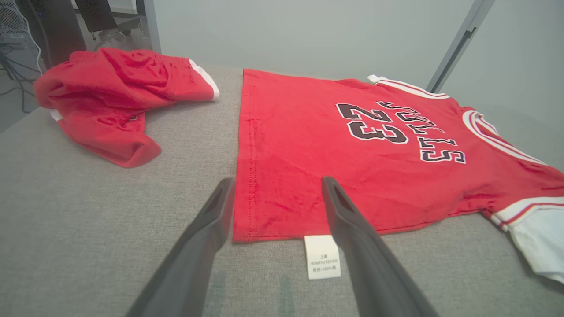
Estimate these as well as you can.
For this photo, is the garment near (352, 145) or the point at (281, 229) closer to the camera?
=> the point at (281, 229)
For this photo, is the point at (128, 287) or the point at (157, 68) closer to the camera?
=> the point at (128, 287)
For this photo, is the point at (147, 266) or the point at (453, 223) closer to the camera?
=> the point at (147, 266)
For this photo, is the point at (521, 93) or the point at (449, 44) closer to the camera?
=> the point at (449, 44)
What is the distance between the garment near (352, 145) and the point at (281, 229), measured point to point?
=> 13.8 centimeters
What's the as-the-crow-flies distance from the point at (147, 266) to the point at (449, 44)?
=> 97.3 centimeters
